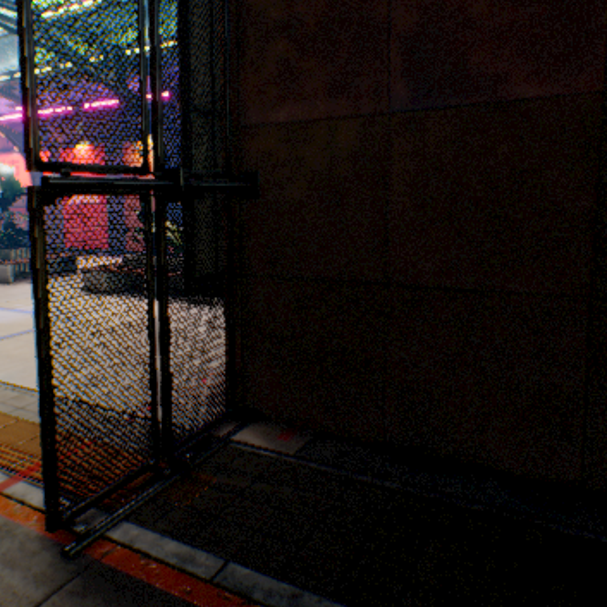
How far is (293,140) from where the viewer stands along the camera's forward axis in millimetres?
5172

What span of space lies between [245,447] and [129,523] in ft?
4.86

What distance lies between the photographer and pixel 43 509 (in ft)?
13.4

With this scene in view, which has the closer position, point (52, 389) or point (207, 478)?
point (52, 389)

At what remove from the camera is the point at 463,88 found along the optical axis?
453cm

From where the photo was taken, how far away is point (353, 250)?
202 inches

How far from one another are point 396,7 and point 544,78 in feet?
4.30

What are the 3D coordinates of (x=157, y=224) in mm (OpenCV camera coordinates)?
(-1243, -672, 4459)

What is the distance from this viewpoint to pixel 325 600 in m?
3.39

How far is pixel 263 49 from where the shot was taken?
202 inches

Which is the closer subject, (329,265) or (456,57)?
(456,57)

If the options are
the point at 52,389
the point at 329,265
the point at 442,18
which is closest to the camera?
the point at 52,389

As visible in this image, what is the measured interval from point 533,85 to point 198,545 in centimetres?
413

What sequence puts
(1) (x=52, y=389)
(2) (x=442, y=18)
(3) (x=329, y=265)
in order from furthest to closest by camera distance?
(3) (x=329, y=265), (2) (x=442, y=18), (1) (x=52, y=389)

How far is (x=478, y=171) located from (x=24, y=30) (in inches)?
138

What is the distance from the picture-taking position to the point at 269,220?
5425 mm

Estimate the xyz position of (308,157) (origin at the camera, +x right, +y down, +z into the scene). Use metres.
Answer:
(0.02, -1.39, 5.15)

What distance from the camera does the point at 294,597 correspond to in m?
3.40

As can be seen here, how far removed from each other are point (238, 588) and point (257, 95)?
4159mm

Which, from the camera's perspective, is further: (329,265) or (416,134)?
(329,265)

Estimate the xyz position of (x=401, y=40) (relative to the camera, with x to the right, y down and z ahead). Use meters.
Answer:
(0.80, -2.22, 4.64)

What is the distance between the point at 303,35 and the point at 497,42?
165 cm

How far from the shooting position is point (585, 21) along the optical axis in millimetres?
4154
